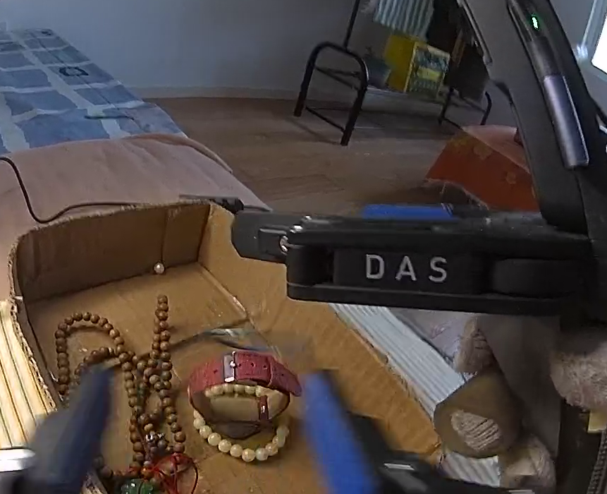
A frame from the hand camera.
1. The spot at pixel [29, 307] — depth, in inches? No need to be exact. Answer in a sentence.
The distance from the camera to the spot at pixel [29, 307] is 10 inches.
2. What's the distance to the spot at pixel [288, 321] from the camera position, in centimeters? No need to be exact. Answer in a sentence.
The distance from the camera to the spot at pixel [288, 321] is 31 centimeters.
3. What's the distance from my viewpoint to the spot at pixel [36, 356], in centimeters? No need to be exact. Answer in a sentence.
From where the picture was taken, the spot at pixel [36, 356] is about 18 centimeters away.
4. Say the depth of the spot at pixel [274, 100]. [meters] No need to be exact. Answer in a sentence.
Along the camera's viewing axis, the spot at pixel [274, 100] is 2.08 meters out.
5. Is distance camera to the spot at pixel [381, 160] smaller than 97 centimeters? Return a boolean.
False
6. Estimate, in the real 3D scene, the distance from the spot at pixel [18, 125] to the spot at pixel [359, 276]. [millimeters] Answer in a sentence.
The distance separating the spot at pixel [18, 125] and the spot at pixel [359, 276] is roughly 620 millimeters.
